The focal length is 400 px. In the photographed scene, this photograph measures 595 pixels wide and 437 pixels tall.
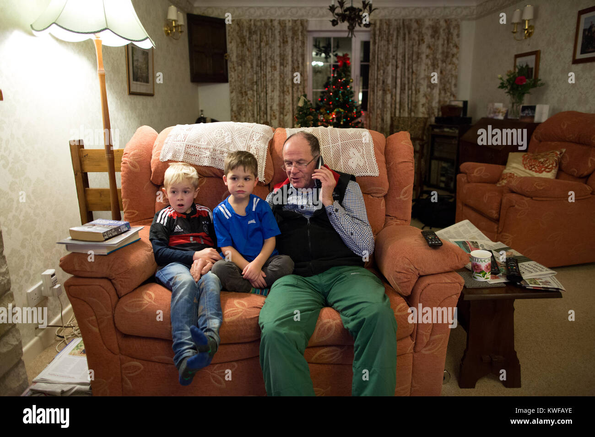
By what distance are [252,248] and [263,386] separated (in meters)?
0.55

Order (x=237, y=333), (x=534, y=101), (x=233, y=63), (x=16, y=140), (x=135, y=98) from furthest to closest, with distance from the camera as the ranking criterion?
(x=233, y=63) → (x=534, y=101) → (x=135, y=98) → (x=16, y=140) → (x=237, y=333)

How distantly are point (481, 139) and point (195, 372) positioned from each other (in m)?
3.97

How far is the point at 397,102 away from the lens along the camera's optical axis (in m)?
5.66

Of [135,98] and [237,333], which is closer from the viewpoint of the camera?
[237,333]

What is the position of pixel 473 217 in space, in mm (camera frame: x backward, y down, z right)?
(-3246, -9, 1429)

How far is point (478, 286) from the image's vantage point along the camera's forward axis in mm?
1592

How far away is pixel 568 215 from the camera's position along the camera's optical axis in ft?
9.12

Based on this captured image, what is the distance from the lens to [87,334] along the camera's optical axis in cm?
148

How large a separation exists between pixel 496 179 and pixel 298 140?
7.59ft

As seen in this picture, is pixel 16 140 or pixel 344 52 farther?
pixel 344 52

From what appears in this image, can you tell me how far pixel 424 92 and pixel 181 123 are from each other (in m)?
3.38

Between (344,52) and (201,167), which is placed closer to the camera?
(201,167)

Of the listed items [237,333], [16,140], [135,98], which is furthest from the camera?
[135,98]

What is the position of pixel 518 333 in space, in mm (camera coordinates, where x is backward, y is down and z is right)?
(-2117, 609, 1175)

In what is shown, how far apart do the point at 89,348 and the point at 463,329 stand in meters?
1.80

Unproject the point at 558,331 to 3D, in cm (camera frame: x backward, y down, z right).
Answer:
(-212, 60, 139)

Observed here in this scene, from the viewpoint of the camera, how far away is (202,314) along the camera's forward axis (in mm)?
1416

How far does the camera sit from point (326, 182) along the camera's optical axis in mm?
1676

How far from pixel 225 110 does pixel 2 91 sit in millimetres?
4079

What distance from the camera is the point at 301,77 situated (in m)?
5.57

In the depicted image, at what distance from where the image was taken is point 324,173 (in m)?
1.68

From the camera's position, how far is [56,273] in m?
2.13
